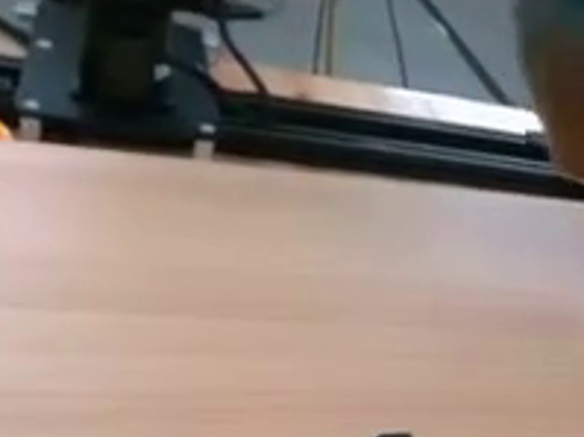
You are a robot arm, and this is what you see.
### The point at <98, 21> — depth? Reply in plain English.
It's 0.645 m away.

### Where along the depth axis is the point at <535, 285>, counting from the camera? Reply in plain English.
Estimated at 0.305 m.

### Let me check the distance from the point at <462, 315> to the point at <159, 162>. Reply in plain English.
Estimated: 0.113 m.

### Give the depth of the point at <159, 162> relative to the camera. Reply in plain English.
Around 0.327 m.

